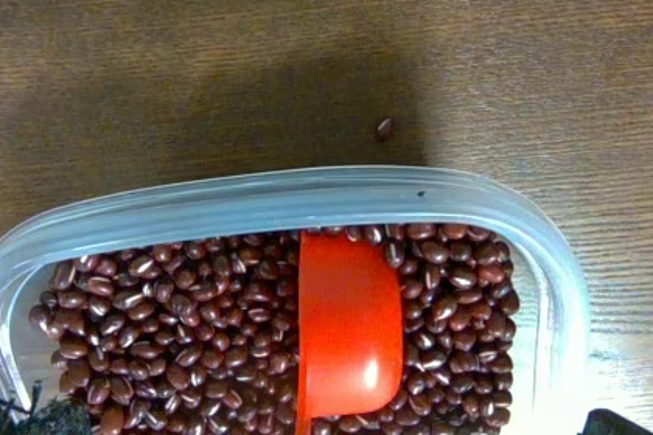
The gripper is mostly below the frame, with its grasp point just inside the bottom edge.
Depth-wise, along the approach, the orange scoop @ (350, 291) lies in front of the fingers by 5 cm.
